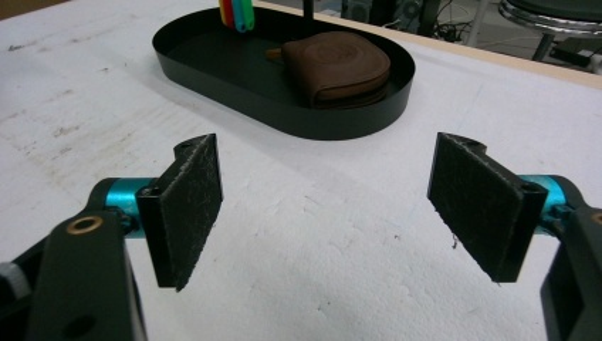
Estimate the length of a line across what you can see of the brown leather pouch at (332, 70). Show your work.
True span ≈ 10.4 cm
Edges: (286, 70), (389, 70)
Span in the image = 389 − 286 = 103 px
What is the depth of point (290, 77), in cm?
32.4
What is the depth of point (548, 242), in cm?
17.9
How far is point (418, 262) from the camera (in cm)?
17.4
